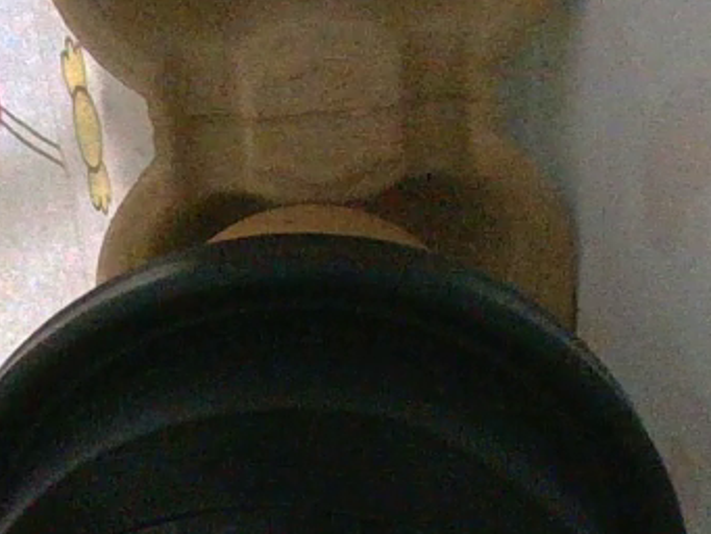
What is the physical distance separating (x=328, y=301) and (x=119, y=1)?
0.110 m

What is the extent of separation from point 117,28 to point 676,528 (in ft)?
0.445

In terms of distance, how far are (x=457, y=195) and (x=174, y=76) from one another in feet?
0.213

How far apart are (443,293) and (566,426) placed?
2.1 centimetres

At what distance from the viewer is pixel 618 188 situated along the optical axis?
155 mm

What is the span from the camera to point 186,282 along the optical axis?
8.1cm

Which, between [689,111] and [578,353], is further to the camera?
[689,111]

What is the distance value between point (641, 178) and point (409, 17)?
58mm

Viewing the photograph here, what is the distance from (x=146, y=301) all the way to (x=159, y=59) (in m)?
0.100

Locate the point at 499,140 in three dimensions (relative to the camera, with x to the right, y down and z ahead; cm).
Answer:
(3.0, -2.6, 17.6)

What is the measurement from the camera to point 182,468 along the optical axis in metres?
0.071

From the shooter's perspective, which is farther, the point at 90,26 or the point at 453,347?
the point at 90,26

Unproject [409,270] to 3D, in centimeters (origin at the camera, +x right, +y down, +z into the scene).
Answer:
(0.5, 0.0, 8.2)

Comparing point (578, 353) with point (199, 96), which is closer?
point (578, 353)

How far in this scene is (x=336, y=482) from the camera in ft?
0.237

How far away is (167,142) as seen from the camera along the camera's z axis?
0.565 ft

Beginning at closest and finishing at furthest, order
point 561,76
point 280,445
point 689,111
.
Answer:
point 280,445 → point 689,111 → point 561,76

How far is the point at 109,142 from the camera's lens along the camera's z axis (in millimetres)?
210

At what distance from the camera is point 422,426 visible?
7.2 cm

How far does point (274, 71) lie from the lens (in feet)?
0.538

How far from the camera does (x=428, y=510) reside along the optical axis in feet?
0.241

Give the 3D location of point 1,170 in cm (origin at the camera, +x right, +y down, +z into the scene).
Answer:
(-6.3, -1.7, 14.1)

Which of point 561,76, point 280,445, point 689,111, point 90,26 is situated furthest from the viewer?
point 561,76
